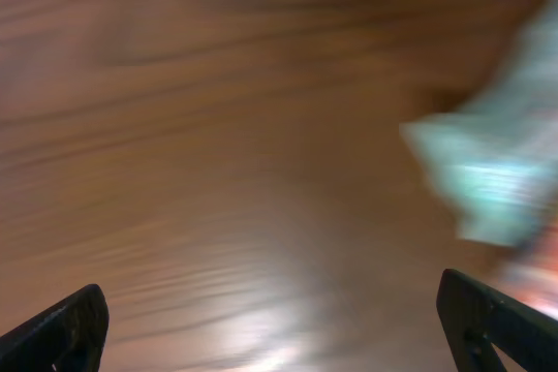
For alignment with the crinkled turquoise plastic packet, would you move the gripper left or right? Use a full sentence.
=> Horizontally, the crinkled turquoise plastic packet is offset from the gripper to the right.
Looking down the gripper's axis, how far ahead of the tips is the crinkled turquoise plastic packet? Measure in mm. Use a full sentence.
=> In the gripper's forward direction, the gap from the tips to the crinkled turquoise plastic packet measures 111 mm.
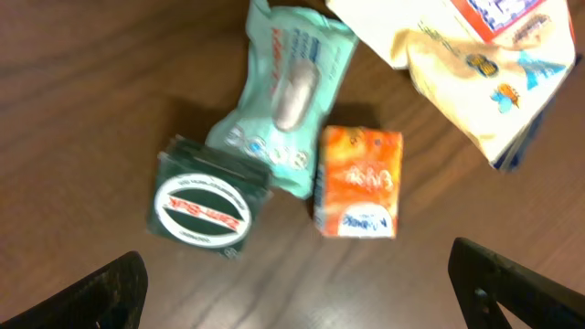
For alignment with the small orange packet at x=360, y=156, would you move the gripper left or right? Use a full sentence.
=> Horizontally, the small orange packet at x=360, y=156 is offset from the gripper to the right.
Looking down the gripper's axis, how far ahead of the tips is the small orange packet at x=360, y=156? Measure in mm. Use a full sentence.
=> In the gripper's forward direction, the gap from the tips to the small orange packet at x=360, y=156 measures 105 mm.
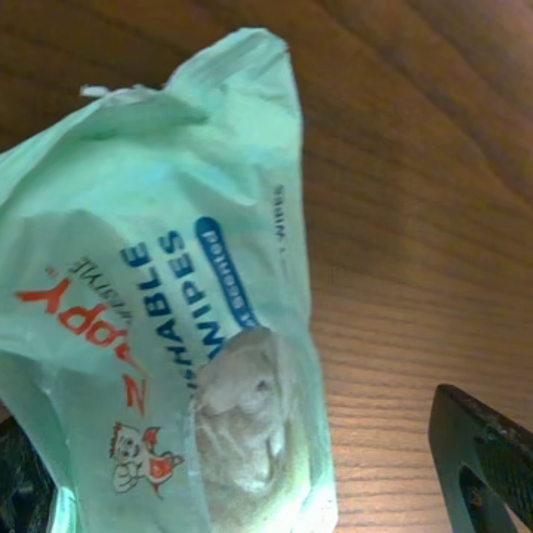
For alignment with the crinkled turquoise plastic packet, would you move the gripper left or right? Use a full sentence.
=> Horizontally, the crinkled turquoise plastic packet is offset from the gripper to the left.
